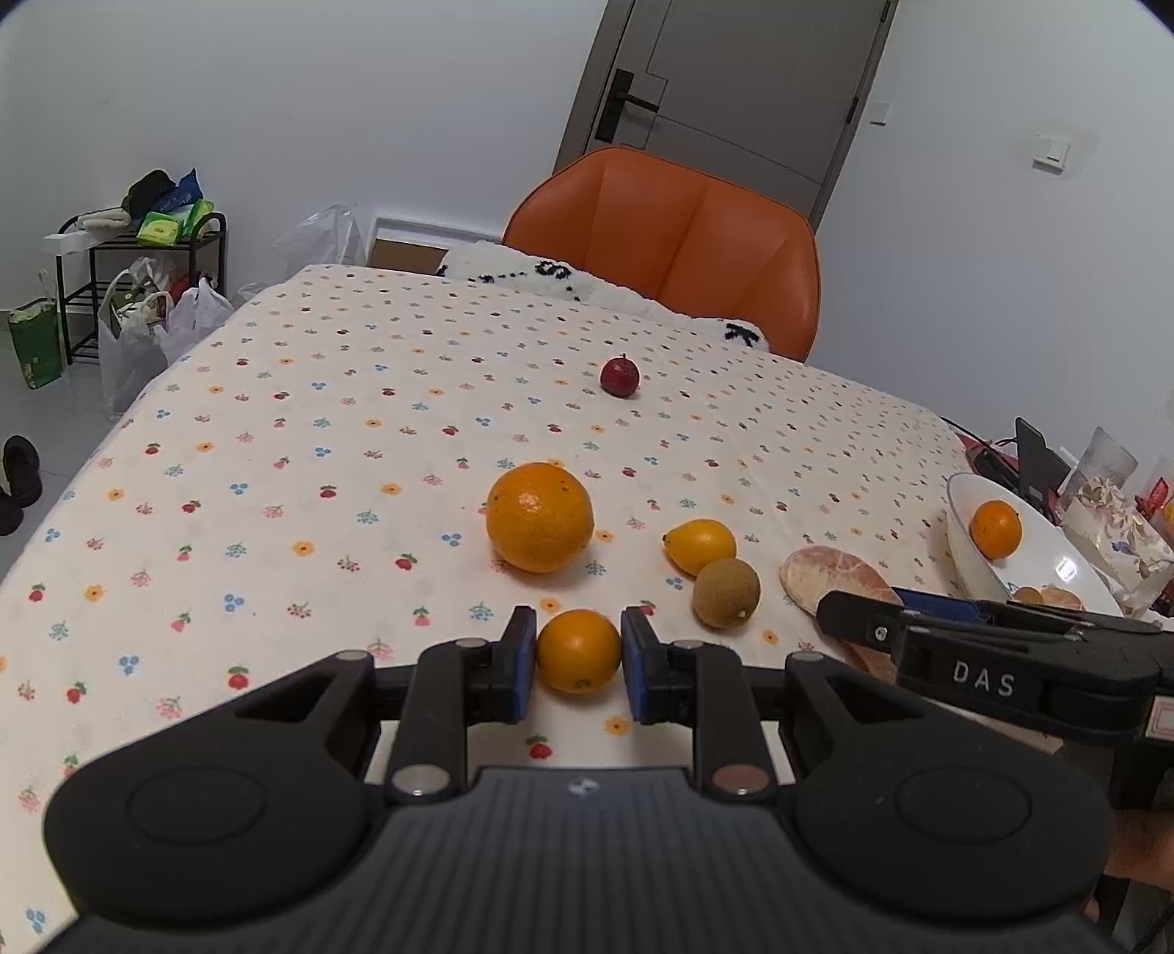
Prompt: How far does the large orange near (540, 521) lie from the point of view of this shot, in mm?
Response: 178 mm

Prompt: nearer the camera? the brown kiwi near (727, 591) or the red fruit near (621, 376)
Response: the brown kiwi

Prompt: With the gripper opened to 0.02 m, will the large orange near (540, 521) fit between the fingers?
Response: no

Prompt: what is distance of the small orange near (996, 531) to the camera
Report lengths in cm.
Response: 29.0 cm

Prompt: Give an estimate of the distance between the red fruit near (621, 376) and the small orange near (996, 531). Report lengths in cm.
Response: 27.5 cm

